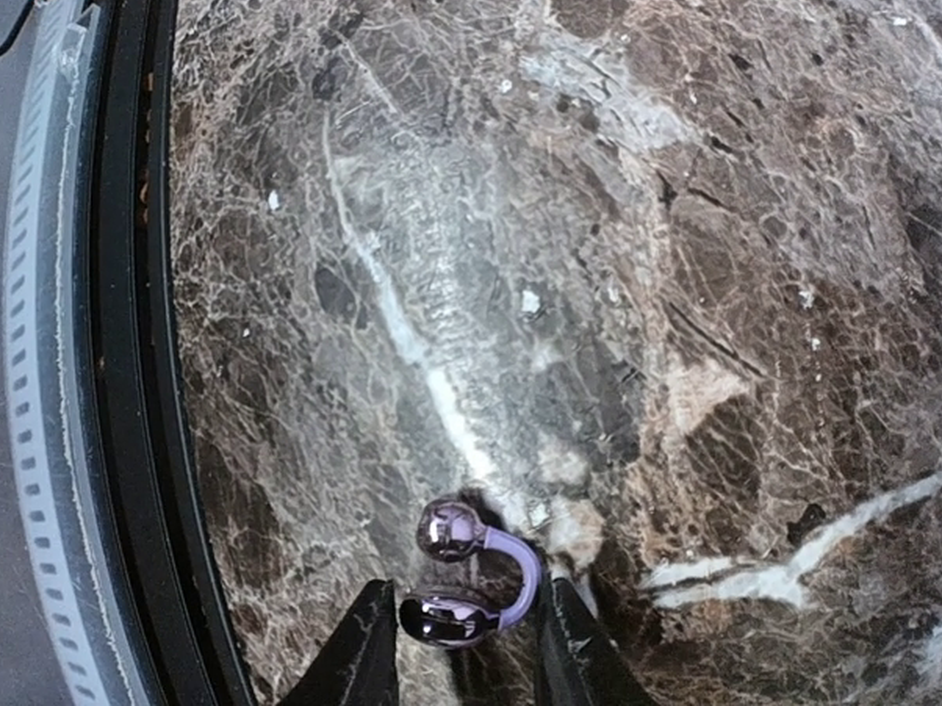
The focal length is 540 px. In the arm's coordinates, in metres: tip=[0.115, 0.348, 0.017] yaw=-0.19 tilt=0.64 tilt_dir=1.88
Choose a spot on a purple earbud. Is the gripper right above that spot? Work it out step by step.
Purple earbud: pixel (449, 619)
Going straight down, the gripper lands at: (465, 604)
Gap right in the image ~ 0.000 m
Gap up in the image ~ 0.000 m
Image right, in the arm's axes = (cos(yaw), sin(yaw)) = (cos(-0.19), sin(-0.19)) = (0.982, -0.189)
Image up, in the arm's axes = (-sin(yaw), cos(yaw)) = (0.189, 0.982)
Move = gap right * image right + gap up * image up = 0.000 * (0.982, -0.189) + 0.000 * (0.189, 0.982) = (0.000, 0.000) m
Target = tip + move = (0.115, 0.348) + (0.000, 0.000) = (0.115, 0.348) m
Length of the move = sqrt(0.000**2 + 0.000**2) = 0.000 m
Lined up (within 0.02 m)? 0.000 < 0.02, so yes
